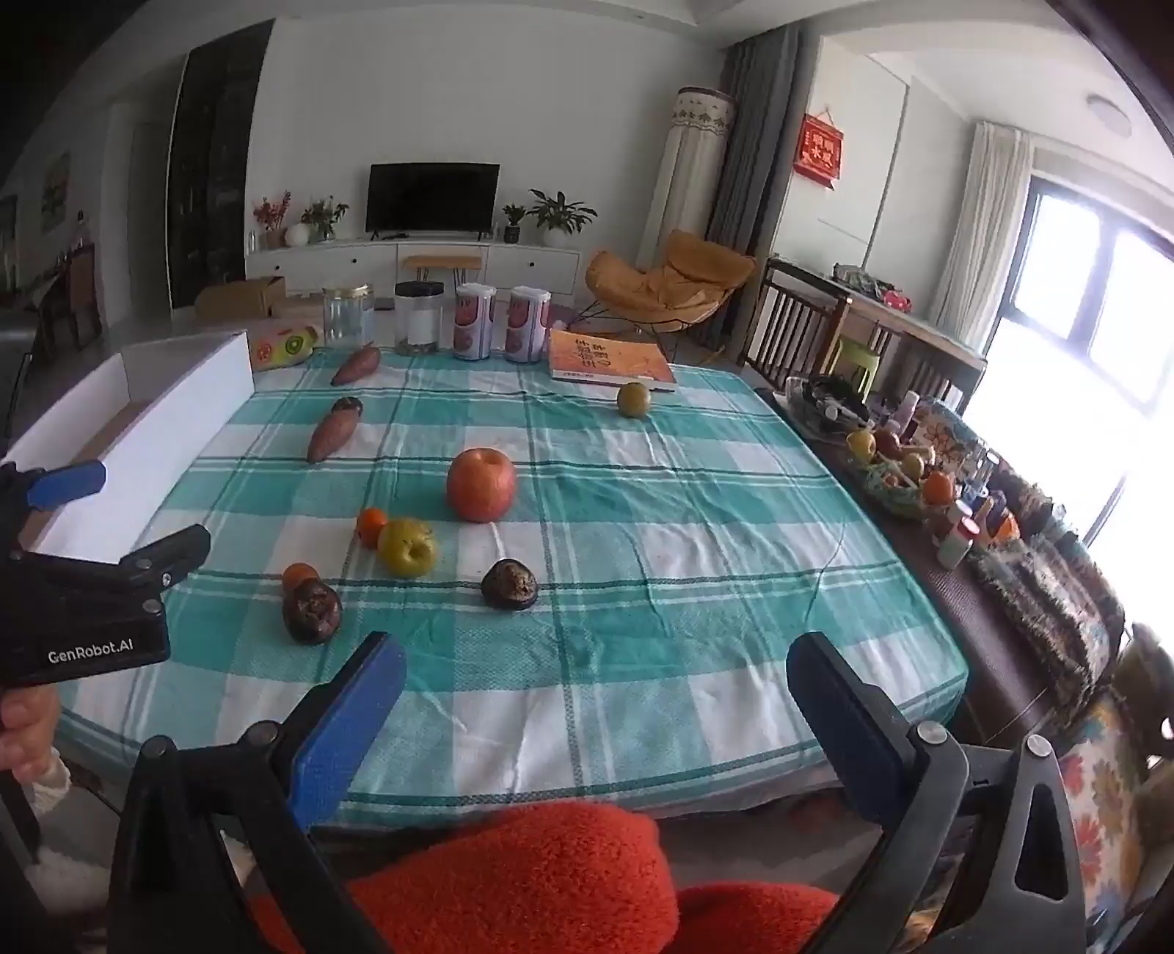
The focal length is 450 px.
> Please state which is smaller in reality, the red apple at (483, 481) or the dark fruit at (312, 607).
The dark fruit
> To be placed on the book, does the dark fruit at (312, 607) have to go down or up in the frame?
Up
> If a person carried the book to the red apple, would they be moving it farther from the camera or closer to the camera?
Closer
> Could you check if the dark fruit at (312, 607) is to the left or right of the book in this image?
Left
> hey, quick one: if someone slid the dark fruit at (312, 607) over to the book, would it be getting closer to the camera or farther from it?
Farther
